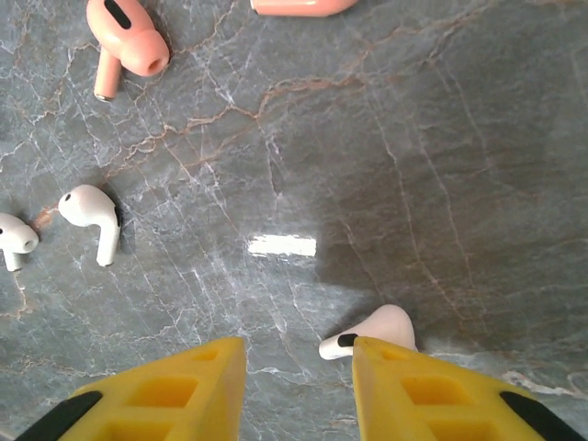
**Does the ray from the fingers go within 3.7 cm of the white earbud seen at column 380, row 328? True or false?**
true

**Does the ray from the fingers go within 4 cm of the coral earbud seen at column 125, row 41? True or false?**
false

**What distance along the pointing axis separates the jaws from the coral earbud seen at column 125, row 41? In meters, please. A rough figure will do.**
~0.04 m

